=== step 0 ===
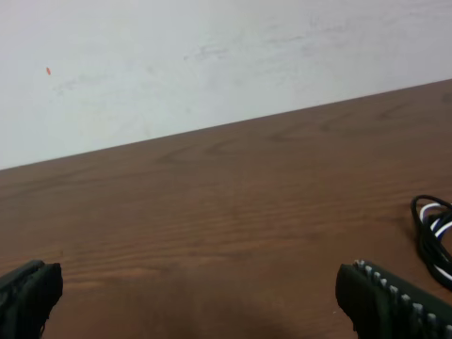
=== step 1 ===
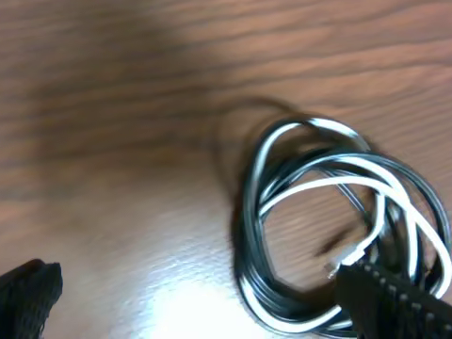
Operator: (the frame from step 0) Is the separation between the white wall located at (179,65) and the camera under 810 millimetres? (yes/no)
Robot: Yes.
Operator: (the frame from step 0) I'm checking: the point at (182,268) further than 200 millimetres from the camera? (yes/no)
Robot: Yes.
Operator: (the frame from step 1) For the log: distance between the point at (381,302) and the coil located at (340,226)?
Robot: About 122 millimetres apart.
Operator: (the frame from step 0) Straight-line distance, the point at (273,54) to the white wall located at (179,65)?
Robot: Approximately 177 millimetres.
